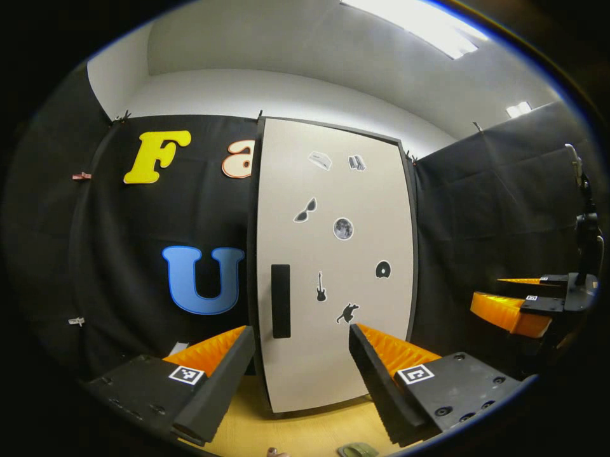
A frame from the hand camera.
1. Need the closer of the spot at pixel (426, 146) and the spot at pixel (309, 294) to the camera.
Going with the spot at pixel (309, 294).
2. which is nearer, the spot at pixel (393, 313) or the spot at pixel (210, 100)
The spot at pixel (393, 313) is closer.
3. Quick one: the spot at pixel (242, 101) or the cabinet door at (334, 266), which is farther out from the camera?
the spot at pixel (242, 101)
4. Compute the depth of the spot at pixel (443, 292) in camera coordinates. No need to be exact.
The spot at pixel (443, 292) sits about 898 mm away.
